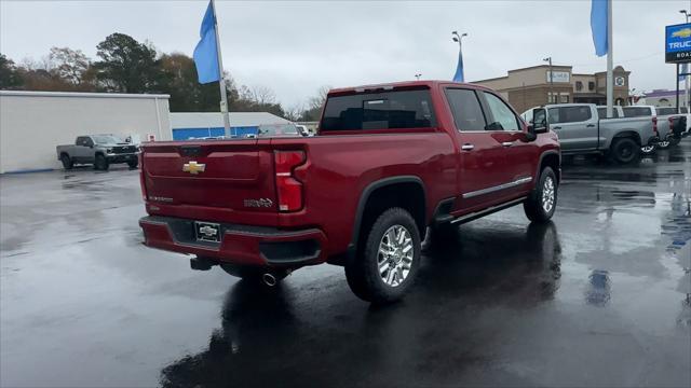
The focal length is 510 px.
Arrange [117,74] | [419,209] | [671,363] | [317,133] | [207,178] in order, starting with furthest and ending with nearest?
[117,74]
[317,133]
[419,209]
[207,178]
[671,363]

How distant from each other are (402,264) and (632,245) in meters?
3.28

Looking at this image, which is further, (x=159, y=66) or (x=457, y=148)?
(x=159, y=66)

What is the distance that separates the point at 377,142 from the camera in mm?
4340

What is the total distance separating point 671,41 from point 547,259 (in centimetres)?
3672

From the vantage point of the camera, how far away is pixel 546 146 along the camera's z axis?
751 centimetres

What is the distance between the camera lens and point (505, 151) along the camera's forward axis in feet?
20.6

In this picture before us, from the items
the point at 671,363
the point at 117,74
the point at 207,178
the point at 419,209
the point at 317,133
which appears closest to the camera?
the point at 671,363

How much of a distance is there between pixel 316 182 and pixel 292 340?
1.28m

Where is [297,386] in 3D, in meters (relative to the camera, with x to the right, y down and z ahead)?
(-0.31, 1.25, 3.29)

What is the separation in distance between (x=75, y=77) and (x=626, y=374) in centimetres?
7763

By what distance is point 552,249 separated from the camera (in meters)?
6.20

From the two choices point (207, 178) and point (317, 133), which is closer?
point (207, 178)

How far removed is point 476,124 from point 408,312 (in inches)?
101

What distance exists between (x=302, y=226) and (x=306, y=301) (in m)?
1.35

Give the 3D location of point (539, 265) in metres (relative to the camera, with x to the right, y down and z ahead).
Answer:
(2.12, 0.78, 5.56)

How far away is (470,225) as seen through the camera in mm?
7945

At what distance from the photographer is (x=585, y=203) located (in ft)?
30.5

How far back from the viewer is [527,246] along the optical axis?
6.43m

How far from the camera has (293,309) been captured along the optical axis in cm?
470

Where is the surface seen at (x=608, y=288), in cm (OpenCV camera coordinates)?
(243, 87, 471)

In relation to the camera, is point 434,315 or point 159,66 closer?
point 434,315

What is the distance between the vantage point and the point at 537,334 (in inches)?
150
